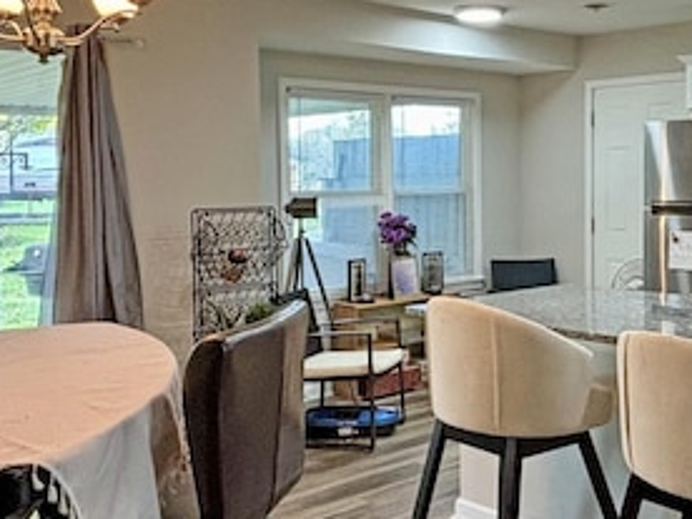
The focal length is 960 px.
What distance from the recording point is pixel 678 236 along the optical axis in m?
5.34

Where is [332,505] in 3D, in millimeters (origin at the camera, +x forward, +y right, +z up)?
(3999, -42, -994)

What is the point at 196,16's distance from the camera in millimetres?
4740

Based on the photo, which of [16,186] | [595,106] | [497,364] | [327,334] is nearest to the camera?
[497,364]

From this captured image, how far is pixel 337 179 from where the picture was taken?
6169 mm

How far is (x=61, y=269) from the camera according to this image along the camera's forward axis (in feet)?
14.3

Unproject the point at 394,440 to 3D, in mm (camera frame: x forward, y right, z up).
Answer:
(4936, 261, -914)

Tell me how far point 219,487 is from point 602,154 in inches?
215

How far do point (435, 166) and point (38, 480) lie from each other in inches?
217

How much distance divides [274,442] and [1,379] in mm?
541

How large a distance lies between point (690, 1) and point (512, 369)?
3.43 meters

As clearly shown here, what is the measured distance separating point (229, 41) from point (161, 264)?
116 cm

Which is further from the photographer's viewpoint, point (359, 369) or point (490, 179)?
point (490, 179)

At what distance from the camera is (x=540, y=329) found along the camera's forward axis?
2.61 meters

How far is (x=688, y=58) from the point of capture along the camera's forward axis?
5.61m

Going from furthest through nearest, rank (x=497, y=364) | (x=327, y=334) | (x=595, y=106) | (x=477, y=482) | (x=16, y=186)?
1. (x=595, y=106)
2. (x=327, y=334)
3. (x=16, y=186)
4. (x=477, y=482)
5. (x=497, y=364)

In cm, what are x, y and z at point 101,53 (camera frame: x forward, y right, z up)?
(438, -106, 91)

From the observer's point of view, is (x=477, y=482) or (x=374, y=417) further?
(x=374, y=417)

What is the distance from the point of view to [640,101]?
6311 millimetres

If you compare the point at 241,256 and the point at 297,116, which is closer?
the point at 241,256

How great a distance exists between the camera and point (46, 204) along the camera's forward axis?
461 cm

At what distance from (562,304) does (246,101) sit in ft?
7.31

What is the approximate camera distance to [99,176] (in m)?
4.36
